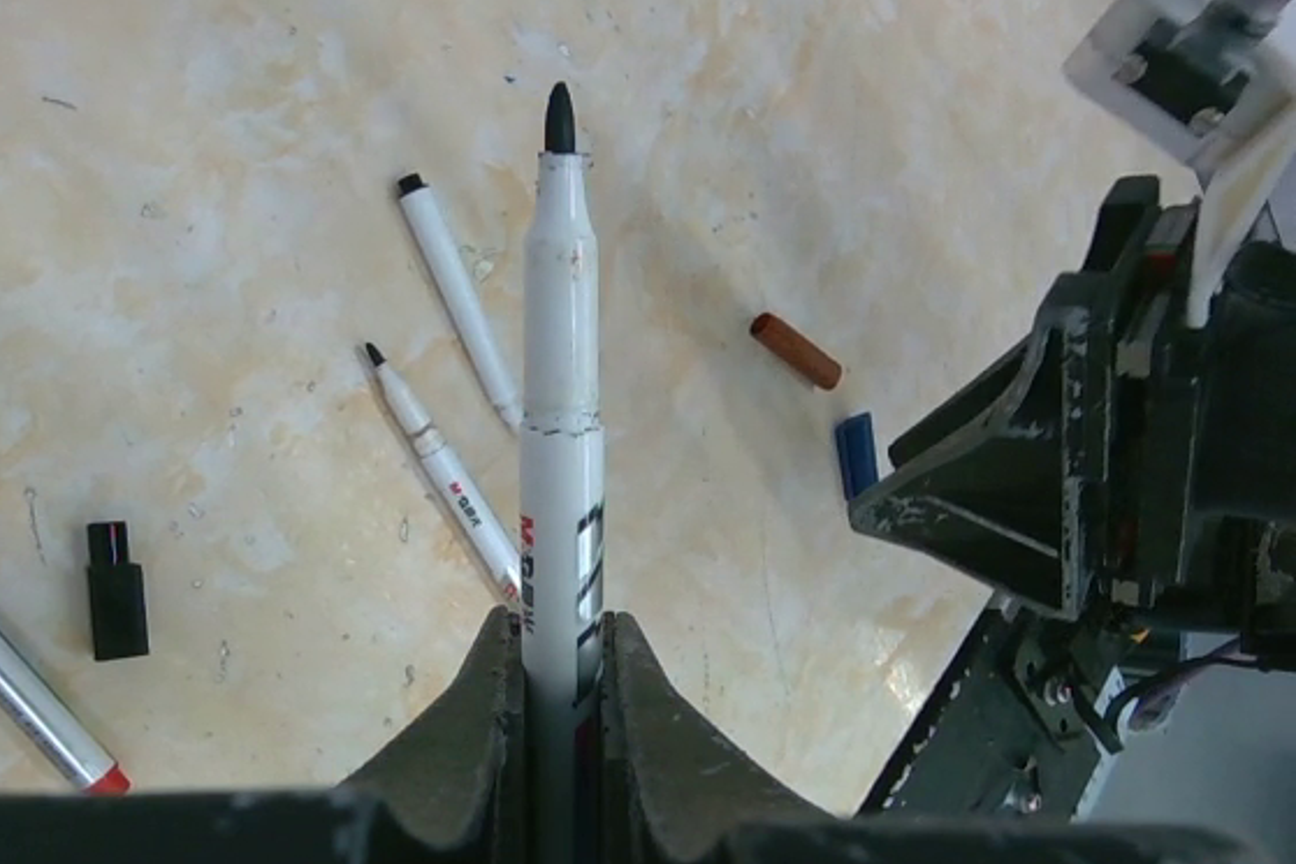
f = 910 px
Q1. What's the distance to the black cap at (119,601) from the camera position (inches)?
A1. About 8.6in.

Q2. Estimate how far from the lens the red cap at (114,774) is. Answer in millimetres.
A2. About 218mm.

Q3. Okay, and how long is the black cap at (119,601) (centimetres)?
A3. About 3.3cm.

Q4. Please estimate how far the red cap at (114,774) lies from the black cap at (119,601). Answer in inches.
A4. About 1.7in.

